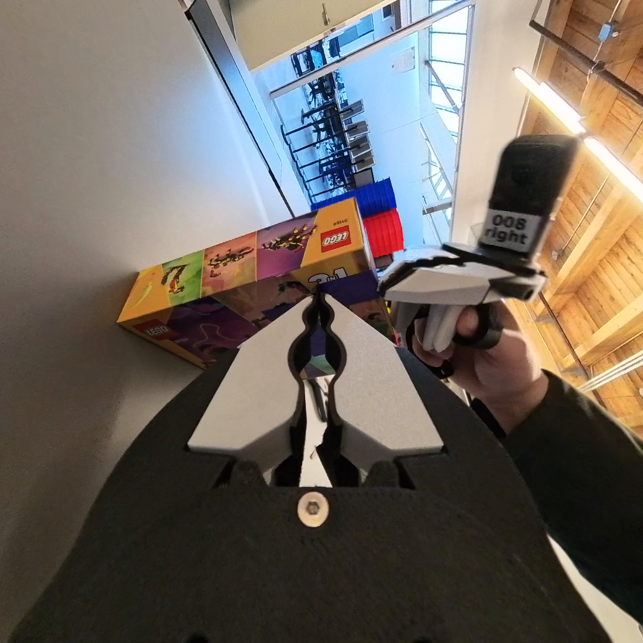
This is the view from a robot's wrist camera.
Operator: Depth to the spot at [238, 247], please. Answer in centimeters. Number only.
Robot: 16.4
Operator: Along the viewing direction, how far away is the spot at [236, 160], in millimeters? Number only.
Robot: 379
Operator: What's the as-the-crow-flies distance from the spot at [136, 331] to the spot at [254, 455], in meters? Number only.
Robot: 0.150
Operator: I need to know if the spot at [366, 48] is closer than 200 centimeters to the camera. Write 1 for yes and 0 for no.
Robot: 0
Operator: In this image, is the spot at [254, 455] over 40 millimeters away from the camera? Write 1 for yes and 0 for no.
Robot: 1
